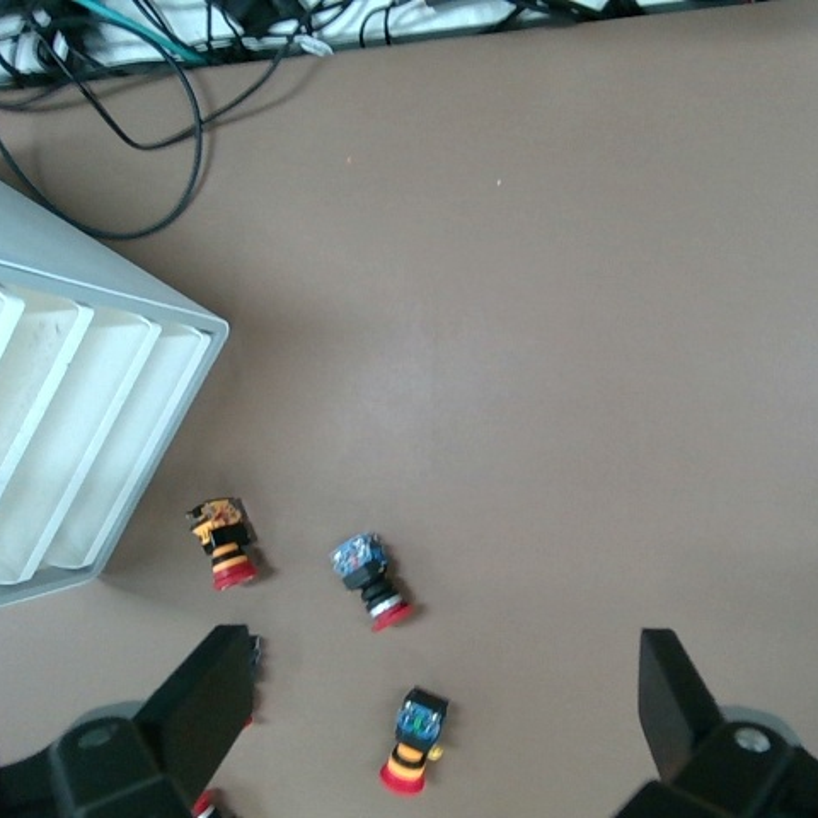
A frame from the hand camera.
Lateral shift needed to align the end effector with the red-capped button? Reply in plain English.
Around 4.5 cm left.
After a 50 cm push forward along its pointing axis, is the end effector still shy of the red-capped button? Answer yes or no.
No
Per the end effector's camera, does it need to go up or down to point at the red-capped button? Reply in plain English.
Down, in the camera frame.
